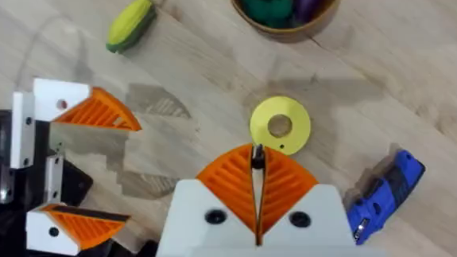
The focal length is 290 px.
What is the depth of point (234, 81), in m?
0.431
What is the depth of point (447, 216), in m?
0.446
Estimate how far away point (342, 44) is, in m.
0.414
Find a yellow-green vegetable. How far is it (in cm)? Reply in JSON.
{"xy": [131, 23], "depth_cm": 39.8}
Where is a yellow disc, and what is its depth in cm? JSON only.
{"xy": [280, 110], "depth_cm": 41.9}
